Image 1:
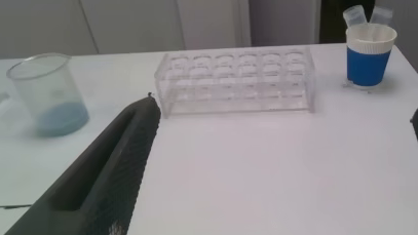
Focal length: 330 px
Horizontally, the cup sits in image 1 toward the left.
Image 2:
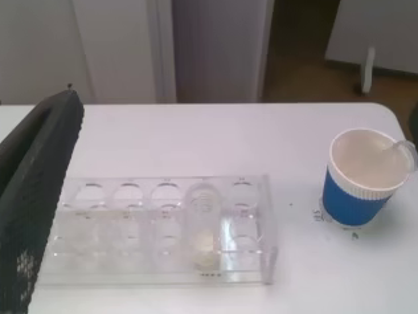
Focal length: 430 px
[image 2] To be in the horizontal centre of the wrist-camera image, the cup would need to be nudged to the left.
